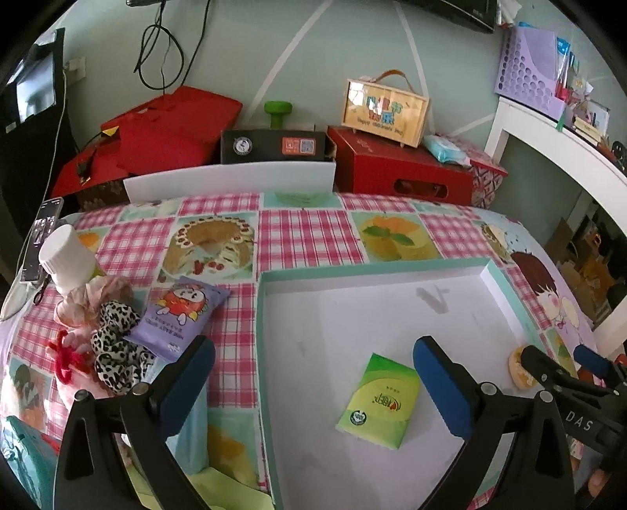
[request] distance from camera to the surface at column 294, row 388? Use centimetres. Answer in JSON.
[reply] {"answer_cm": 16.9}
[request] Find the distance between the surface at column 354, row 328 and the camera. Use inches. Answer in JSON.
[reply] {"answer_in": 8.3}
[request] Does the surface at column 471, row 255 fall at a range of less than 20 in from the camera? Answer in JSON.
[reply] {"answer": true}
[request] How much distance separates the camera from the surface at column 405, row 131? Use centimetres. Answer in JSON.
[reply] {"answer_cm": 46.3}
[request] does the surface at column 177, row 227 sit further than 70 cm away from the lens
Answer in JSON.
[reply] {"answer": false}
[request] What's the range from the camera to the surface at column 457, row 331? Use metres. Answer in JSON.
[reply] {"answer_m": 0.213}
